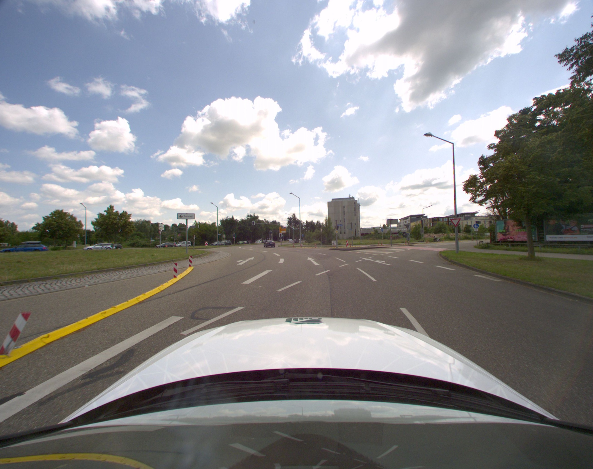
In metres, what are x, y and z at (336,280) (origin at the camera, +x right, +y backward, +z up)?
(1.20, -7.43, -1.56)

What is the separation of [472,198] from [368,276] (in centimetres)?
1292

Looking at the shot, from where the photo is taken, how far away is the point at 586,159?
786 centimetres

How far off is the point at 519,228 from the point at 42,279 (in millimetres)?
39389

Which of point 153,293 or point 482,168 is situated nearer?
point 153,293

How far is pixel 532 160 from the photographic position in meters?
11.8

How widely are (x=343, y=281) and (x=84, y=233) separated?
7685 centimetres

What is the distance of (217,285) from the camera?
6.58 meters

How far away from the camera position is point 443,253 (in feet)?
57.9

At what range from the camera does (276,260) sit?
45.3 feet

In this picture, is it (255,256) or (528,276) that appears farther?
(255,256)

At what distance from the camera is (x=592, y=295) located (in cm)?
515

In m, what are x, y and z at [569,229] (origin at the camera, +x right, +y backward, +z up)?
(27.67, -22.83, 0.37)

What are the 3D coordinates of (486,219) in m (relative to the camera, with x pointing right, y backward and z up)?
(23.89, -28.53, 1.80)

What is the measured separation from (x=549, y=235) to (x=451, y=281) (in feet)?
91.8

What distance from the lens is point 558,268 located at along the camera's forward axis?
998 cm

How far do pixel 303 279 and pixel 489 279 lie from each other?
6453mm

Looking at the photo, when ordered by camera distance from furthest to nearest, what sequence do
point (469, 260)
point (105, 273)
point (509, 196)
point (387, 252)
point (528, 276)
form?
point (387, 252), point (509, 196), point (469, 260), point (105, 273), point (528, 276)

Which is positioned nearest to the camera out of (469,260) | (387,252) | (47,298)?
(47,298)

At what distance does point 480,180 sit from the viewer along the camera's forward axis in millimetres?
14365

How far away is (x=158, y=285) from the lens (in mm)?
6158

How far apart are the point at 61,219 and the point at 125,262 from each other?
196 ft

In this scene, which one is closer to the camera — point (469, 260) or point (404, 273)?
point (404, 273)
